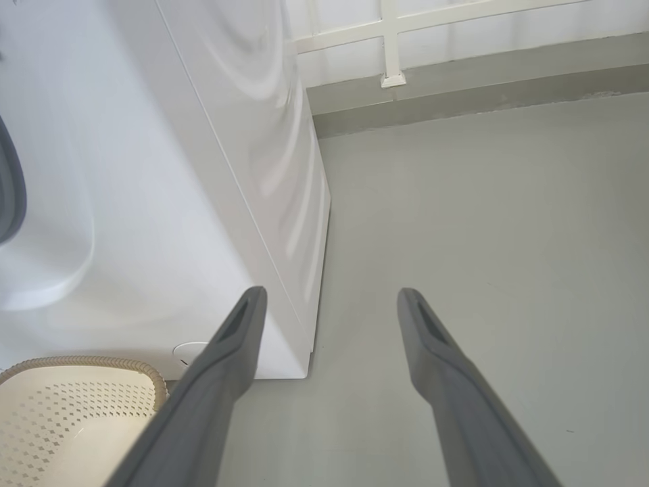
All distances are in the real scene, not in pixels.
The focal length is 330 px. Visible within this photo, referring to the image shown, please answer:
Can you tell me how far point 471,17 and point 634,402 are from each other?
1.021 meters

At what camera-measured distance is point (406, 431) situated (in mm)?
398

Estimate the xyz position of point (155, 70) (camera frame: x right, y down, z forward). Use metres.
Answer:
(-0.105, -0.107, 0.210)

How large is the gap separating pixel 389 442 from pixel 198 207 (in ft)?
1.162

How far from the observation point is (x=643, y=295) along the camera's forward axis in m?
0.462

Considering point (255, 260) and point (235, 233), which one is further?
point (255, 260)

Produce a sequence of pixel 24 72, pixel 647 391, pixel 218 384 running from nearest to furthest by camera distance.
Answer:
1. pixel 218 384
2. pixel 24 72
3. pixel 647 391

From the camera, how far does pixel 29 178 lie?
276mm

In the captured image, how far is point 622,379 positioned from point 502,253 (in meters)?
0.250

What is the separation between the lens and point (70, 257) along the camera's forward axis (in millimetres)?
329

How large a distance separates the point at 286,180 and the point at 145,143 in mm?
247

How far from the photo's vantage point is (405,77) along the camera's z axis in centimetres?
111.4

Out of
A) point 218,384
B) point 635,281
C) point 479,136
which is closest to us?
point 218,384

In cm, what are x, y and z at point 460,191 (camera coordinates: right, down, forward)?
(29.3, -11.3, 73.4)

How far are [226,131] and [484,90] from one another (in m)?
0.898

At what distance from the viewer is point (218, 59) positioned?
290mm

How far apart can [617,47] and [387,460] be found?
1.275 meters

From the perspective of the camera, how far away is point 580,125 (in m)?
0.831

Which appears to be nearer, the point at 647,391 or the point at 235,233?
the point at 235,233

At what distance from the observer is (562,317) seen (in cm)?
46.6

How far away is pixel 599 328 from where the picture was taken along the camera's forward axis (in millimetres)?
441

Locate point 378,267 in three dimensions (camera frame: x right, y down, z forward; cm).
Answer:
(9.9, 4.4, 61.9)

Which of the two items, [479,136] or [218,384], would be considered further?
[479,136]
